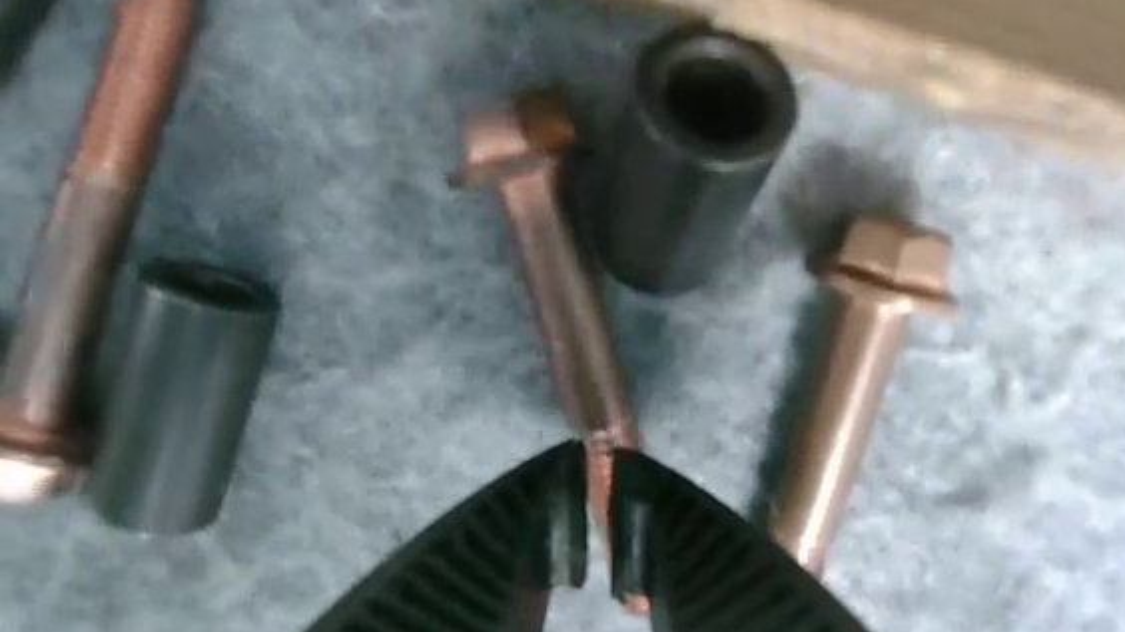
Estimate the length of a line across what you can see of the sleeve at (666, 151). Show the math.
Real size ≈ 1.8 cm
Opposite edges: (612, 127), (757, 192)
Size in the image = √((757 - 612)² + (192 - 127)²) = 159 px
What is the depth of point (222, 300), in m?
0.119
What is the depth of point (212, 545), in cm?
13.7
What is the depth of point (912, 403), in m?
0.129
